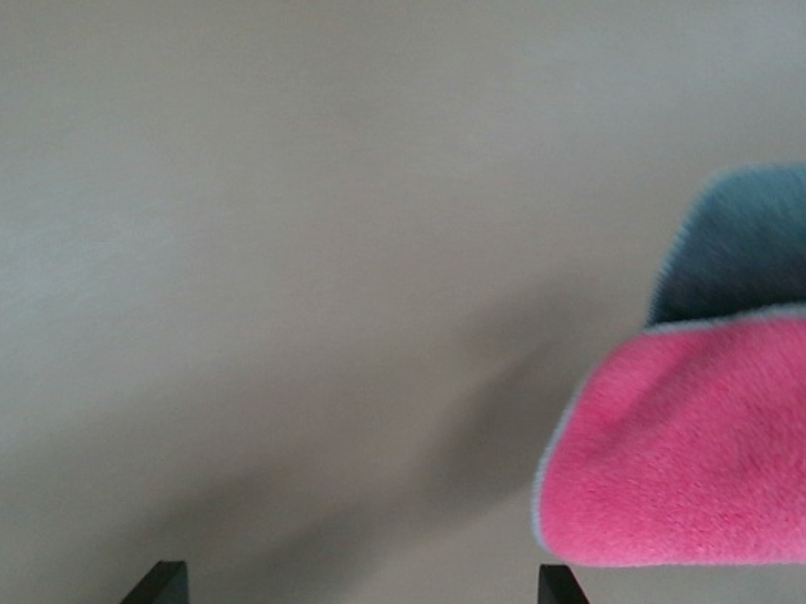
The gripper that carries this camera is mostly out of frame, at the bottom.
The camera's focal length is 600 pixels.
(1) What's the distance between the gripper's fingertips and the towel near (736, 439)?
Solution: I estimate 144 millimeters.
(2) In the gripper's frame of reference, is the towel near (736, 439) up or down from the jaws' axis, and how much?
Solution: It's 26 millimeters up.
